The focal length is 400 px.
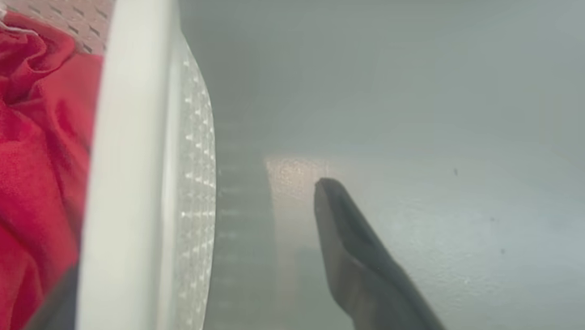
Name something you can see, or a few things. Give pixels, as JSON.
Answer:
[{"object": "handle", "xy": [131, 117]}]

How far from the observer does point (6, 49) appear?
6.20 inches

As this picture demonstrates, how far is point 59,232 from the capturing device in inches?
5.87

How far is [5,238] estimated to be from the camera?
14.0 cm

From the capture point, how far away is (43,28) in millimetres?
164

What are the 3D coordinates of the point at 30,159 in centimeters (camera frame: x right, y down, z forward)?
(-10.4, -0.2, 14.4)

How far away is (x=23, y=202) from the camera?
5.69 inches

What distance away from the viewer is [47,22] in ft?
0.536

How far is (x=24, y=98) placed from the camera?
15.9cm

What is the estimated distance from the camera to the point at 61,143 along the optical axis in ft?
0.507
